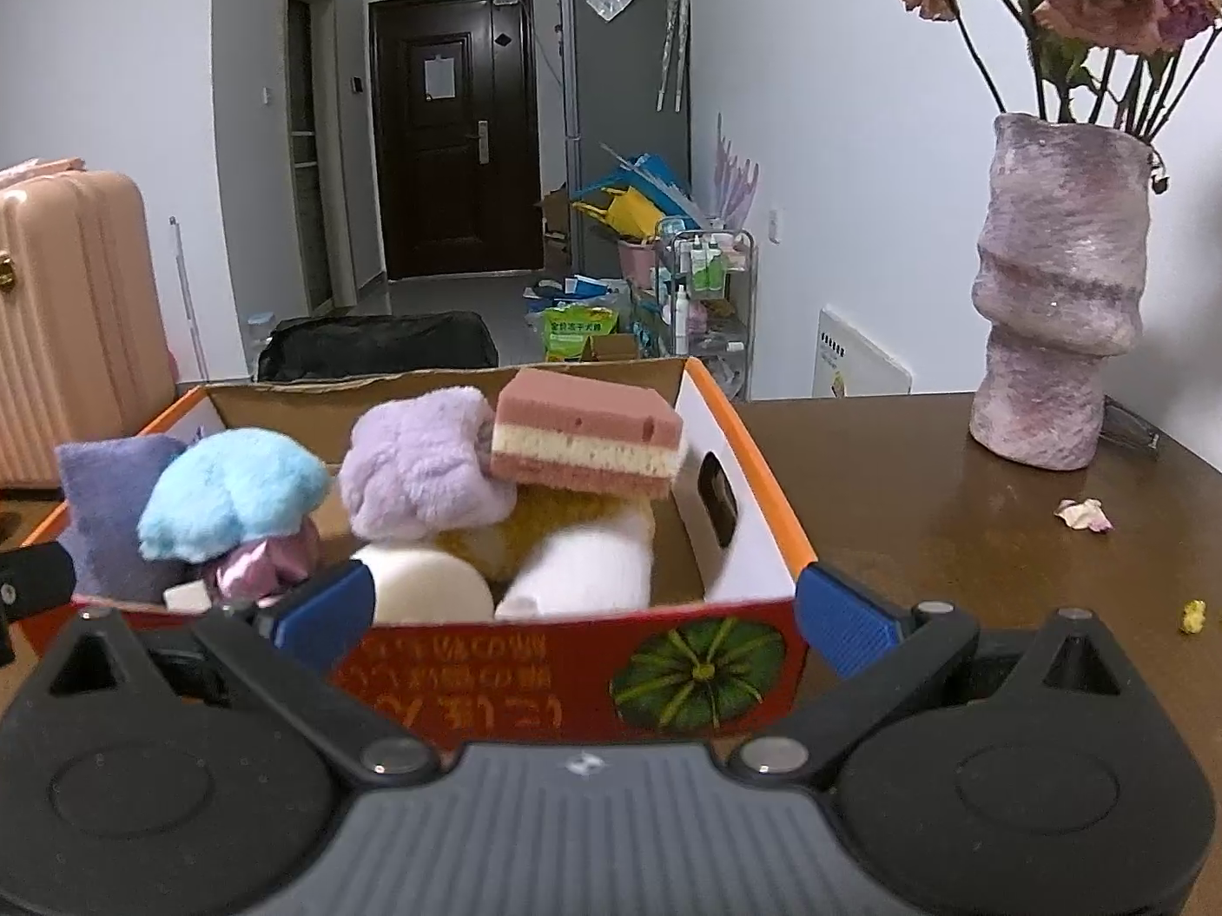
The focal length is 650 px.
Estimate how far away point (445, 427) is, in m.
0.232
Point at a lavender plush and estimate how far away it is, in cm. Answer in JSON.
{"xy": [413, 478], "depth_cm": 21.8}
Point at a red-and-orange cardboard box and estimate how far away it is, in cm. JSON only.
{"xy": [717, 655], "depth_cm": 19.1}
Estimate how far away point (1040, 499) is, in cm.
34.1
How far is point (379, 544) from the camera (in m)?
0.230
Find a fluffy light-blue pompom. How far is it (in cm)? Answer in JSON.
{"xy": [240, 486], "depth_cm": 24.3}
